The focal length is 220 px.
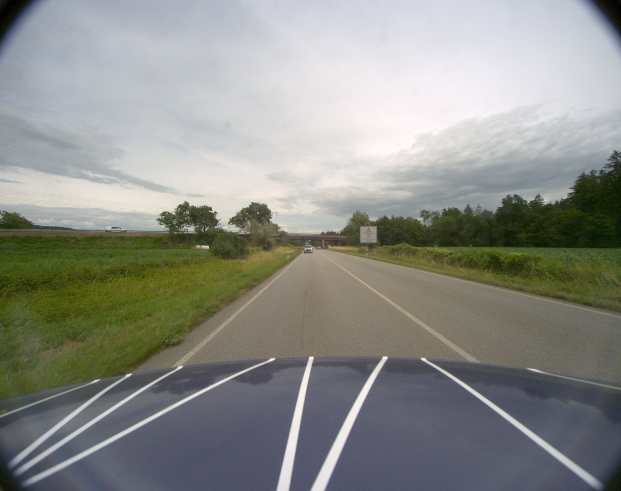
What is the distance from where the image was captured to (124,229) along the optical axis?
6784 centimetres

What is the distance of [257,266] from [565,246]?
10364 centimetres

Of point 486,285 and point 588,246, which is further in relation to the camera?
point 588,246

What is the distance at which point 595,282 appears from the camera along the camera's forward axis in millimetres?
8480

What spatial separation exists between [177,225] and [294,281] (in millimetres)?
73437

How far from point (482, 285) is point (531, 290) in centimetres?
232

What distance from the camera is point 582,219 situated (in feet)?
233

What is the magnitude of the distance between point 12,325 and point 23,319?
2.05ft

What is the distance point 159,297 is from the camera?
832 cm

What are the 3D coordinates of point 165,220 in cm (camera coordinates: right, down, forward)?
(-4328, -815, 6465)

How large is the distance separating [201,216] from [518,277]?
77242 mm

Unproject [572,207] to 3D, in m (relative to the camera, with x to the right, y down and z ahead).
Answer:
(95.08, -14.88, 79.46)

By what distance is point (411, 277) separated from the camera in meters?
10.5

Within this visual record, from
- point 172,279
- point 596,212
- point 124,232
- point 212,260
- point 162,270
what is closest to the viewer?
point 172,279

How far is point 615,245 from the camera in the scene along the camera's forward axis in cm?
6354

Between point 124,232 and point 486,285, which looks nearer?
point 486,285

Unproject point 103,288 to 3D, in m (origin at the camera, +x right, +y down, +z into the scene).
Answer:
(-8.90, 1.72, 9.30)

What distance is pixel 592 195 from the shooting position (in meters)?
72.6

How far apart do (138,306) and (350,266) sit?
42.4 feet

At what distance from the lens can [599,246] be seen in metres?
65.4

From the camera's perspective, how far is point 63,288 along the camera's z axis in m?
8.56

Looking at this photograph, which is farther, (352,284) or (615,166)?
(615,166)

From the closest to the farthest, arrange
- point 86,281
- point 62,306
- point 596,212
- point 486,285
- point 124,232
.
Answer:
point 62,306 < point 486,285 < point 86,281 < point 124,232 < point 596,212
